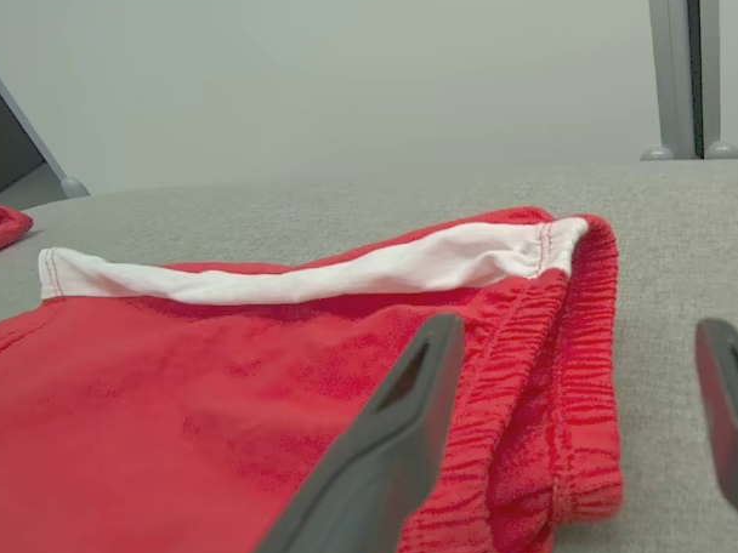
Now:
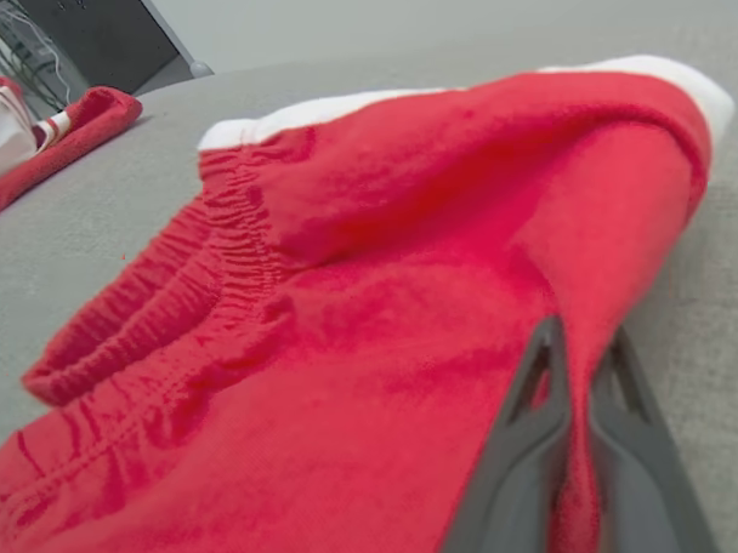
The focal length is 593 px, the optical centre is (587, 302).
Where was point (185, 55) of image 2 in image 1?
[56, 170]
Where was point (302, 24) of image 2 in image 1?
[183, 148]
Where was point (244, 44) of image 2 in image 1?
[121, 162]
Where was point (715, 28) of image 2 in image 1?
[511, 178]
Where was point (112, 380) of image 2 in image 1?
[41, 419]
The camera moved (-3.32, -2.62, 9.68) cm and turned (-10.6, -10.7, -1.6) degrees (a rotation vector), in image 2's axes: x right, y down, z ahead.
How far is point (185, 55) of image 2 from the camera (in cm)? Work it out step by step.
In image 1: (56, 170)
Lens distortion: too large to triangulate
Estimated depth ≈ 93.7 cm
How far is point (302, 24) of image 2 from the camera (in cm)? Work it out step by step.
In image 1: (183, 148)
Lens distortion: small
Without the rotation = (183, 148) rotated by (10.6, 10.7, 1.6) degrees = (314, 37)
Shift in y = 37 - 24 = 13 px
Pixels from centre = 37 - 302 = -265 px
Depth = (focal length · move down - pixels from centre · move ahead) / shift = (593 · (-2.62) - (-265) · 9.68) / 13 = (-1553.66 - (-2565.2)) / 13 = 1011.54 / 13 = 77.8 cm
